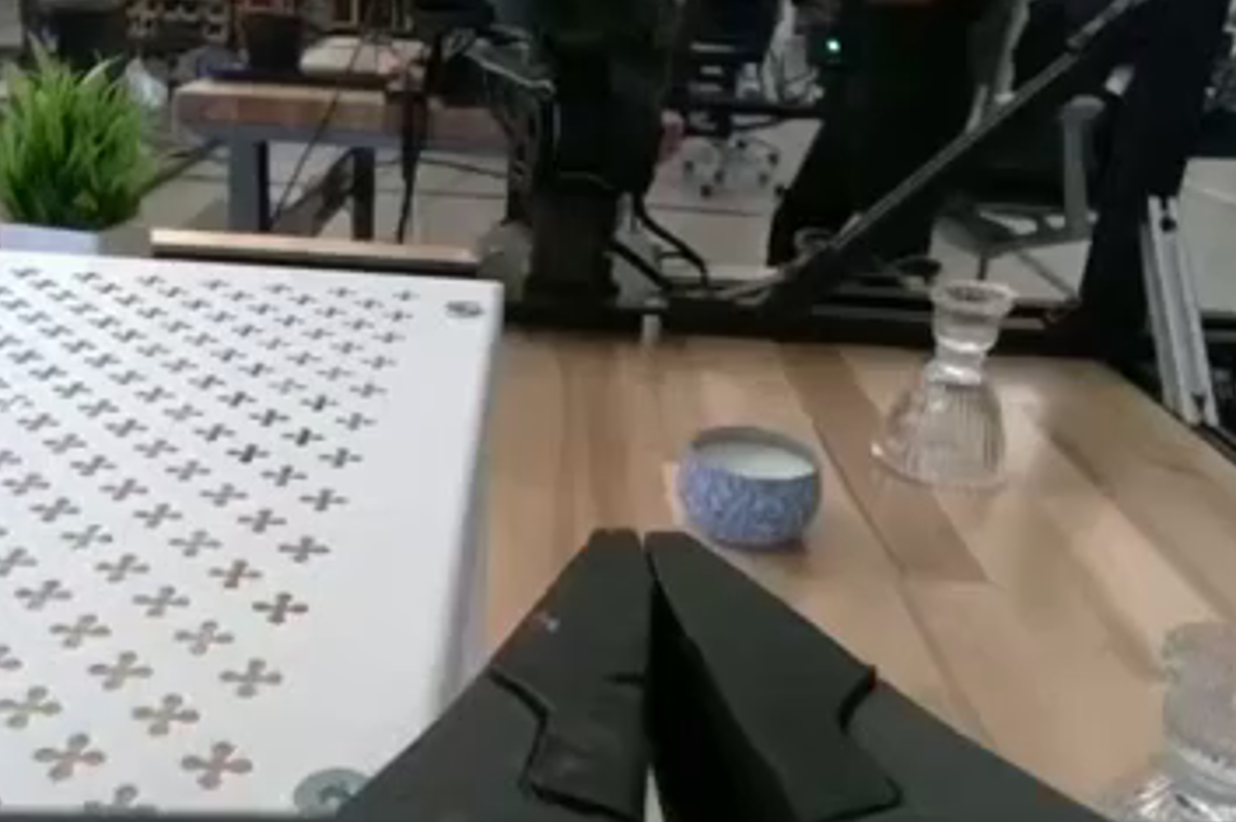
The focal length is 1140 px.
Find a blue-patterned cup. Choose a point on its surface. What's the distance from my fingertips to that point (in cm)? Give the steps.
Where the fingertips would meet: at (645, 607), depth ≈ 11.0 cm
Blue-patterned cup: at (747, 470), depth ≈ 48.8 cm
Forward = object depth - fingertip depth = 48.8 - 11.0 = 37.8 cm
Right of the fingertips ≈ 7.9 cm
Down from the fingertips ≈ 0.7 cm
Total distance = √(forward² + right² + down²) = √(37.8² + 7.9² + 0.7²) = 38.6 cm
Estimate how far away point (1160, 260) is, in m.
0.719
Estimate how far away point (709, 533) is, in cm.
50.2
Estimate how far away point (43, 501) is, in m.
0.177
